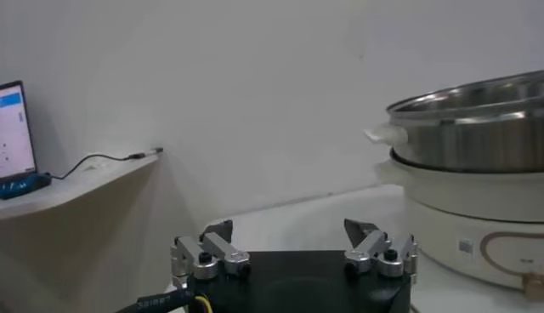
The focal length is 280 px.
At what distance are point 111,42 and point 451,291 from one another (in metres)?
0.844

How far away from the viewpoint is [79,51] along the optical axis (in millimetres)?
699

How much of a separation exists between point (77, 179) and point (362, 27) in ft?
2.321

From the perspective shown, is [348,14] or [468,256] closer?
[468,256]

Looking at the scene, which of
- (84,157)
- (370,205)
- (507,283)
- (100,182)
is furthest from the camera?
(84,157)

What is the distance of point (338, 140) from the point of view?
2.308ft

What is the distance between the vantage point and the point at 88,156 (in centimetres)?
74.0

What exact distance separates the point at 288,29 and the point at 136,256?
750 millimetres

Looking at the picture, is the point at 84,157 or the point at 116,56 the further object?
the point at 84,157

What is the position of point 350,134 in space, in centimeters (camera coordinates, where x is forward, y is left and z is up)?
(69.8, -19.0, 6.1)

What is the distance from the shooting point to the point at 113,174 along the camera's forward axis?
58.0cm

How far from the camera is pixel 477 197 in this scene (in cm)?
30.5

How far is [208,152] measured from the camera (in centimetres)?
73.2

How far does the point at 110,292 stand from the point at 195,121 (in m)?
0.599

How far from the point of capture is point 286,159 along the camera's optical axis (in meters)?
0.723

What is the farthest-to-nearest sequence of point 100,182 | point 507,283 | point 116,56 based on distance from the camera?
point 116,56 > point 100,182 > point 507,283

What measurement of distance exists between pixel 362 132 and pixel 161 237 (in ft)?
2.039

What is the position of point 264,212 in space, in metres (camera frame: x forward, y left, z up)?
(0.713, 0.025, -0.135)

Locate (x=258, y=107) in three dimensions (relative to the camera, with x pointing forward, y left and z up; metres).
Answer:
(0.699, 0.040, 0.129)

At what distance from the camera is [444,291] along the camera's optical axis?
336mm

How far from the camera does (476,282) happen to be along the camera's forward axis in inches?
13.16

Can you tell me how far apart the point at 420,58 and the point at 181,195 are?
0.693 m

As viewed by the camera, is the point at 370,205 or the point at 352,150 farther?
the point at 352,150
